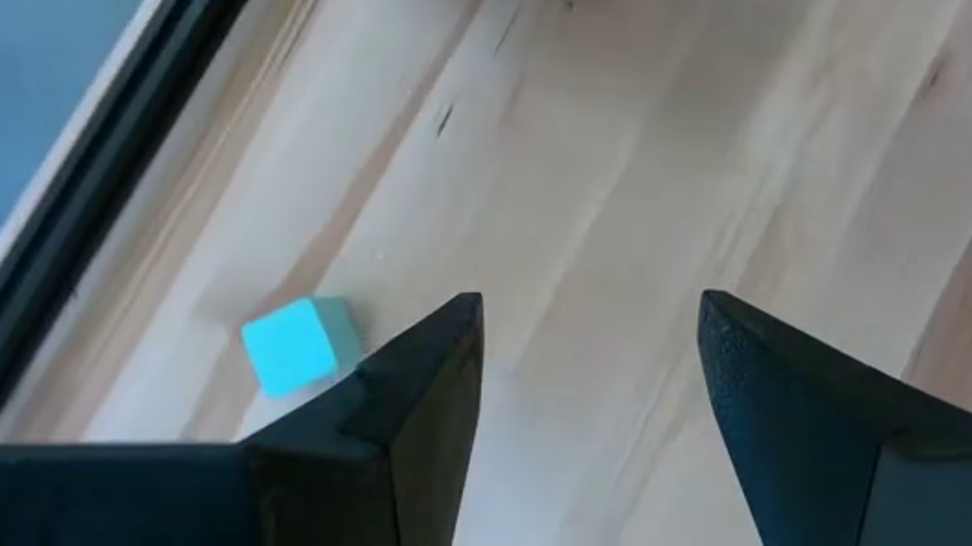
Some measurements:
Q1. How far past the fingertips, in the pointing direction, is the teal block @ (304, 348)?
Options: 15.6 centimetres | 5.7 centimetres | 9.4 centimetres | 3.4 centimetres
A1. 9.4 centimetres

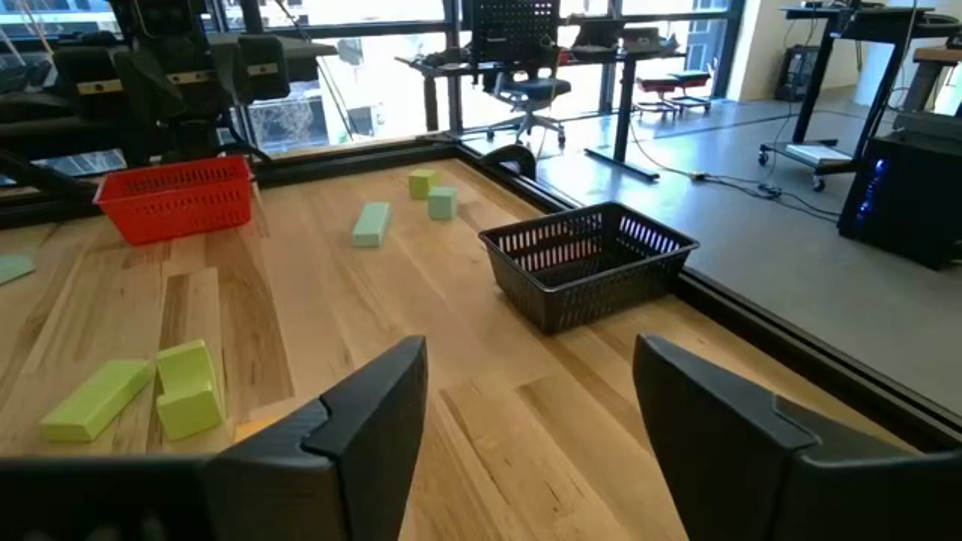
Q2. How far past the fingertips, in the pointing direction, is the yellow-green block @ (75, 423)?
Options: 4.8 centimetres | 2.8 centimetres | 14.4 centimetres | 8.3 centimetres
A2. 14.4 centimetres

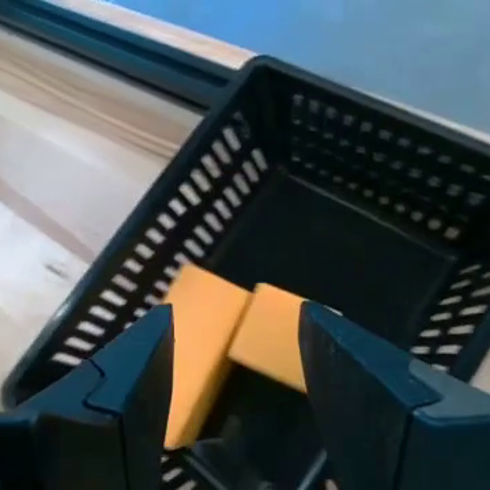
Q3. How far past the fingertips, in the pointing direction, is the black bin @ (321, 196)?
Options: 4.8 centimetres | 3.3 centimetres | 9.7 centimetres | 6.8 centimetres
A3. 9.7 centimetres

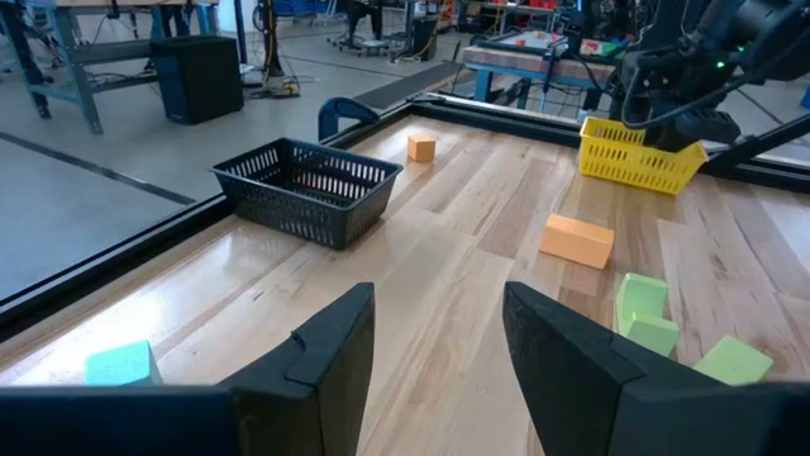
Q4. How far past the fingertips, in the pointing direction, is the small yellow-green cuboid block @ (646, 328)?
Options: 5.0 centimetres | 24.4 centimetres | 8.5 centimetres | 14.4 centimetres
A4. 14.4 centimetres

